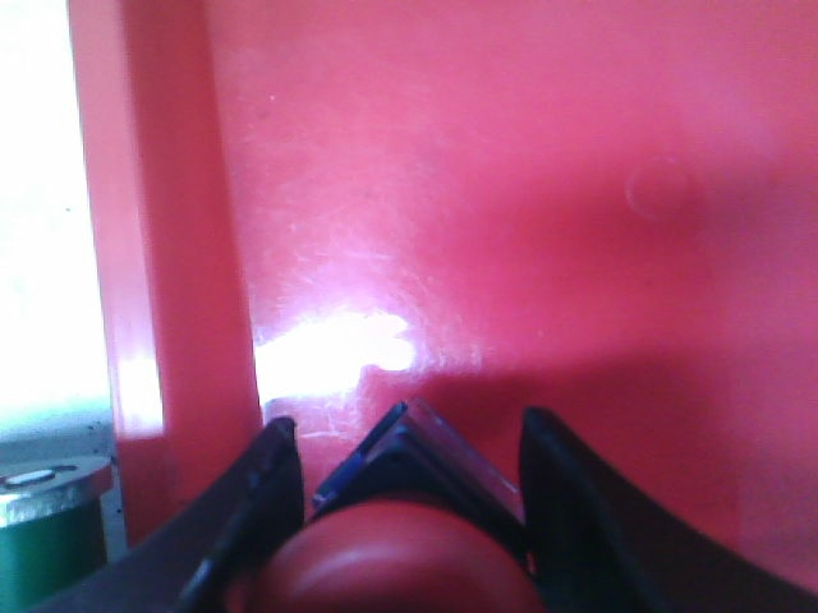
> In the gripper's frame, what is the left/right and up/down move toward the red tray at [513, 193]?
25 millimetres to the right; 36 millimetres up
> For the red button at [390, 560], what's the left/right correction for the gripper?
5 millimetres to the left
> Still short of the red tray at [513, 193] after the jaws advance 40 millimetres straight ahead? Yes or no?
yes
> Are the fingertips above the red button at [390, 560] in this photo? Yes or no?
yes
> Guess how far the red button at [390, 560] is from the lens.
87 millimetres
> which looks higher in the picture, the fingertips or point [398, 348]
point [398, 348]
